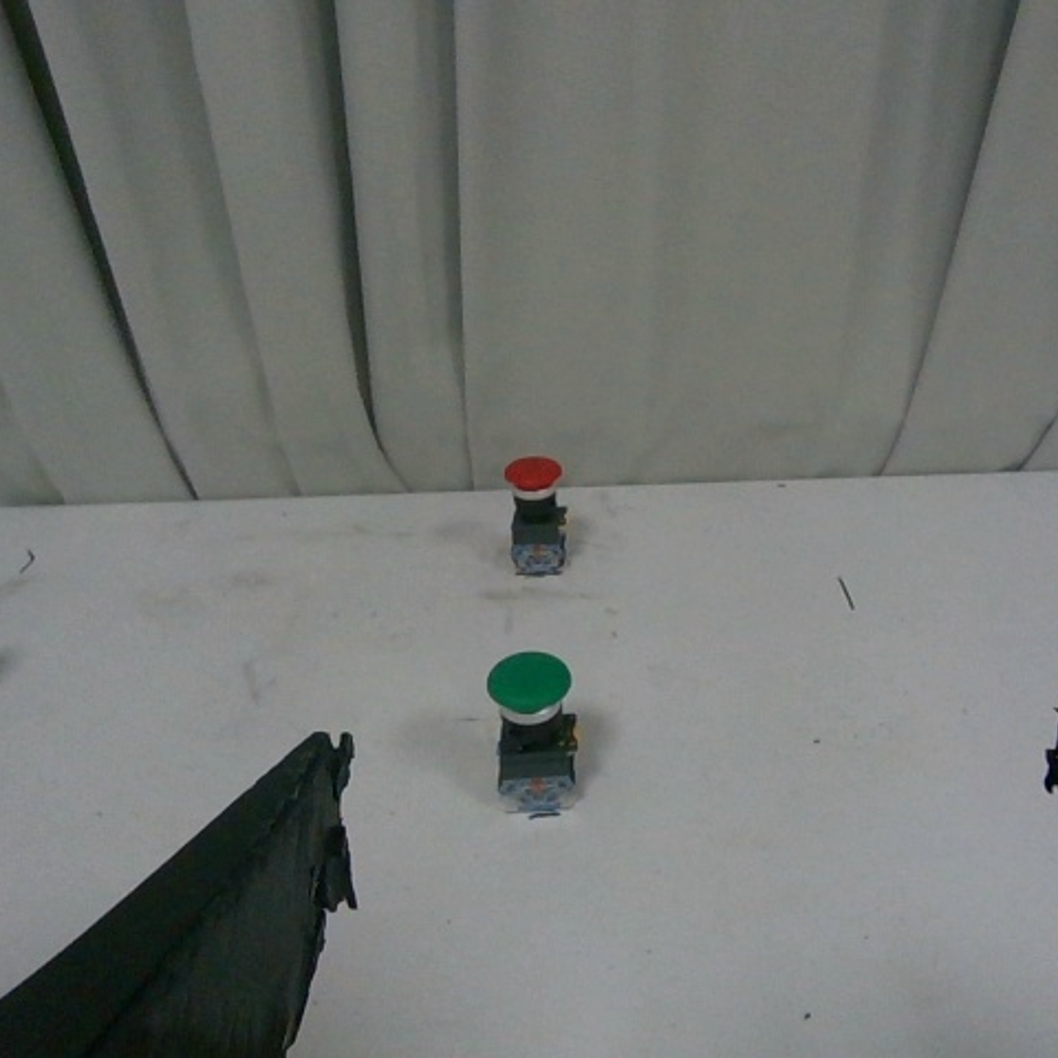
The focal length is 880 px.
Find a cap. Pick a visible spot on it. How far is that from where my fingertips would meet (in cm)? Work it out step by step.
Where the fingertips would meet: at (664, 736), depth ~ 10.0 cm
Cap: at (532, 682), depth ~ 39.1 cm
Ahead = object depth - fingertip depth = 39.1 - 10.0 = 29.1 cm
Right of the fingertips ~ -3.6 cm
Down from the fingertips ~ 4.1 cm
Distance = sqrt(ahead**2 + right**2 + down**2) = sqrt(29.1**2 + (-3.6)**2 + 4.1**2) = 29.6 cm
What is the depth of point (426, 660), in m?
0.534
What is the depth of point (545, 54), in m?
0.523
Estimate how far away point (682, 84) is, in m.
0.536
